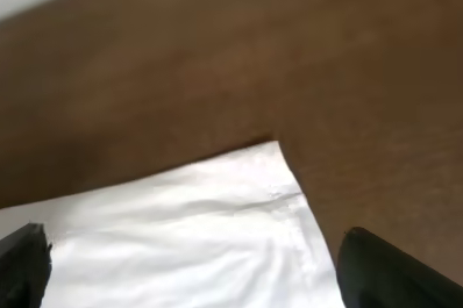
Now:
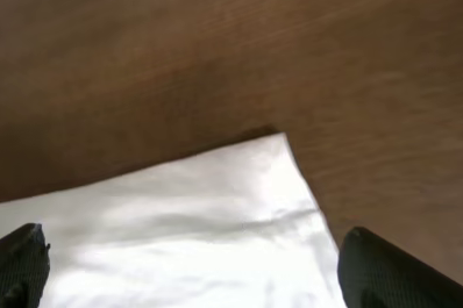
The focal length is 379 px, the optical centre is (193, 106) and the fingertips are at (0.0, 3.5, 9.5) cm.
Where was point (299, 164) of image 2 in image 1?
[288, 162]
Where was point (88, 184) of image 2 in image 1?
[126, 181]
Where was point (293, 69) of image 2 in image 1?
[284, 94]
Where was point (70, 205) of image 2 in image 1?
[106, 198]
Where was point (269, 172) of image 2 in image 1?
[267, 167]
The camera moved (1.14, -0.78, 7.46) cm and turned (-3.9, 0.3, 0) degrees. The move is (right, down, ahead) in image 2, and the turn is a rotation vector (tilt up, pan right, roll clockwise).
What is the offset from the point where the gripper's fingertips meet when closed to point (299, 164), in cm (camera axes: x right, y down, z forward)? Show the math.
Match in image 1: (288, 162)
Lens distortion: small
With the camera's turn undone = (288, 162) rotated by (3.9, -0.3, 0) degrees = (285, 136)
Parallax in y = 136 - 164 = -28 px
Pixels from centre = 136 - 106 = 30 px
Depth = (focal length × move down - pixels from centre × move ahead) / parallax = (379 × (-0.78) - 30 × 7.46) / (-28) = (-295.62 - 223.8) / (-28) = -519.42 / (-28) = 18.6 cm
Right of the camera = (x - centre x) × depth / focal length = (299 - 193) × 18.6 / 379 = 5.2 cm
Down from the camera = (y - centre y) × depth / focal length = (164 - 106) × 18.6 / 379 = 2.8 cm
From the fingertips = (right, down, depth) - fingertips = (5.2, 2.8, 18.6) - (0.0, 3.5, 9.5) = (5.2, -0.7, 9.1) cm
Between the fingers? no
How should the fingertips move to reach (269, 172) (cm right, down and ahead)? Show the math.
Match in image 1: (267, 167)
Lens distortion: small
With the camera's turn undone = (267, 167) rotated by (3.9, -0.3, 0) degrees = (264, 141)
Parallax in y = 141 - 172 = -31 px
Pixels from centre = 141 - 106 = 35 px
Depth = (focal length × move down - pixels from centre × move ahead) / parallax = (379 × (-0.78) - 35 × 7.46) / (-31) = (-295.62 - 261.1) / (-31) = -556.72 / (-31) = 18.0 cm
Right of the camera = (x - centre x) × depth / focal length = (269 - 193) × 18.0 / 379 = 3.6 cm
Down from the camera = (y - centre y) × depth / focal length = (172 - 106) × 18.0 / 379 = 3.1 cm
From the fingertips = (right, down, depth) - fingertips = (3.6, 3.1, 18.0) - (0.0, 3.5, 9.5) = (3.6, -0.4, 8.5) cm
Between the fingers? no
